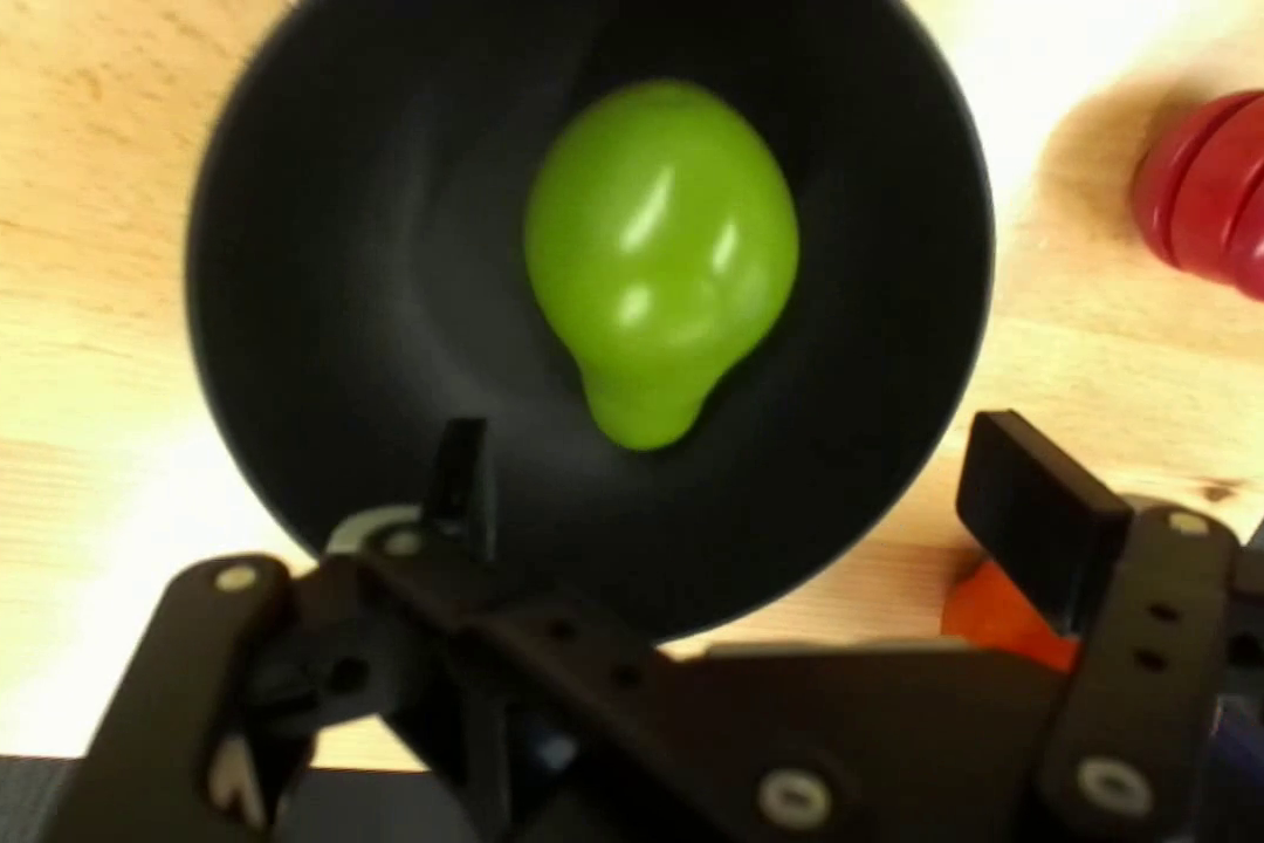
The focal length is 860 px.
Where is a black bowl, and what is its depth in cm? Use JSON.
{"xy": [320, 292], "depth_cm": 20.9}
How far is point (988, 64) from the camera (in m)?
0.232
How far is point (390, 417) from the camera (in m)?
0.231
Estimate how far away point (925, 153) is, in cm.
19.2
